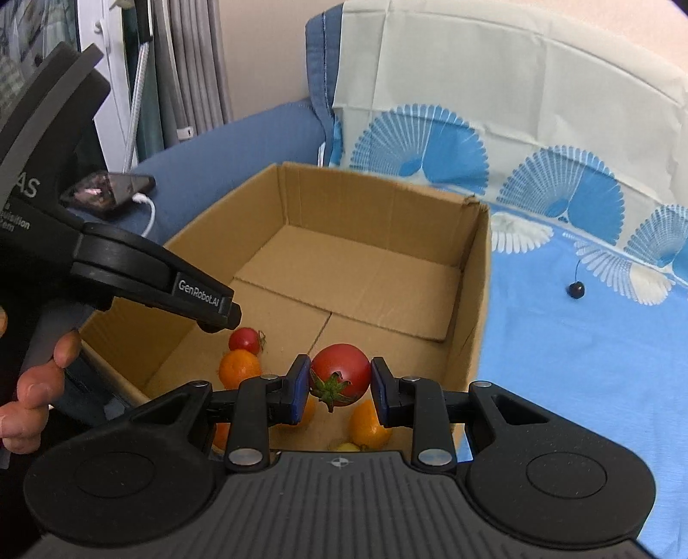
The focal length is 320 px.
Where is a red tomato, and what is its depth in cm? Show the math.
Position in the image: (340, 371)
Opposite edges: (317, 397), (362, 352)
Size in the image = √((362 − 317)² + (397 − 352)²) = 64 px
Real size ≈ 2.7 cm
Depth = focal length × real size ÷ size in the image = 320 × 2.7 ÷ 64 = 13.5 cm
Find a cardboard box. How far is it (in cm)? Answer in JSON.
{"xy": [326, 257], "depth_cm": 41.8}
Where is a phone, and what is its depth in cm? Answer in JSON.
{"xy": [101, 193], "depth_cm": 29.2}
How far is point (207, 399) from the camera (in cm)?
8.5
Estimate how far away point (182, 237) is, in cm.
29.2
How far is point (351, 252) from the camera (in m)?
0.426
